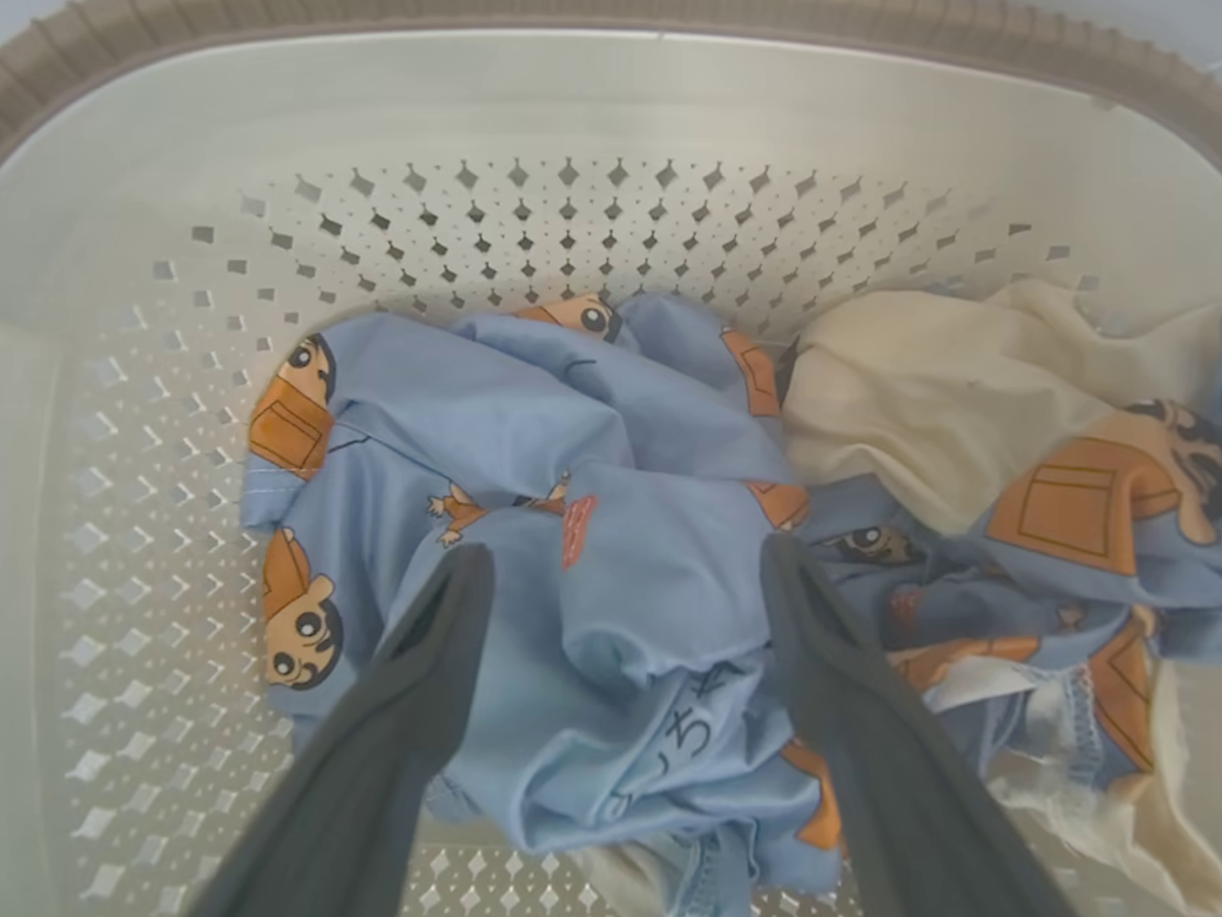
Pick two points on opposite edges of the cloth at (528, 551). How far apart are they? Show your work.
Physical size ≈ 14.1 cm
Endpoints: (508, 316), (555, 849)
Size in the image = √((555 - 508)² + (849 - 316)²) = 535 px
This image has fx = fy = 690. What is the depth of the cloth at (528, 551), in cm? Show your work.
Depth = focal length · physical size / size in the image = 690 · 14.1 / 535 = 18.2 cm
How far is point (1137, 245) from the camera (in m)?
0.158
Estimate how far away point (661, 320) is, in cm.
21.7
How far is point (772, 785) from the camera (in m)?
0.151
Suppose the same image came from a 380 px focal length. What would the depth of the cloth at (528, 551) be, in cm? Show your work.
Depth = focal length · physical size / size in the image = 380 · 14.1 / 535 = 10.0 cm
